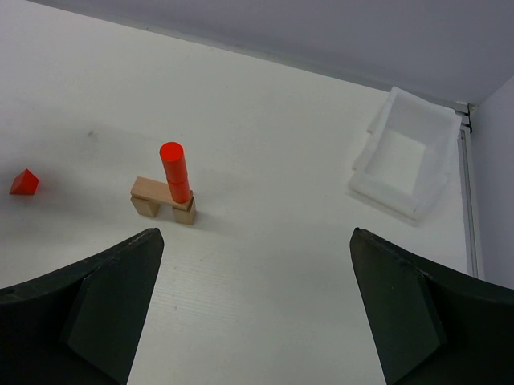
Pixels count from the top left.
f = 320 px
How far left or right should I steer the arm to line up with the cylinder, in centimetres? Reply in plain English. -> To line the gripper up with the cylinder, it needs to move 8.4 centimetres left.
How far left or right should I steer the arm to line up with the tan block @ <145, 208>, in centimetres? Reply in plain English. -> To line the gripper up with the tan block @ <145, 208>, it needs to move 14.9 centimetres left.
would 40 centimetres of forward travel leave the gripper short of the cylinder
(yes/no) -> No.
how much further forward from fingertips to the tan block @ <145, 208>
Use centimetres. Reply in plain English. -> The axial distance from the jaws to the tan block @ <145, 208> is 18.1 centimetres.
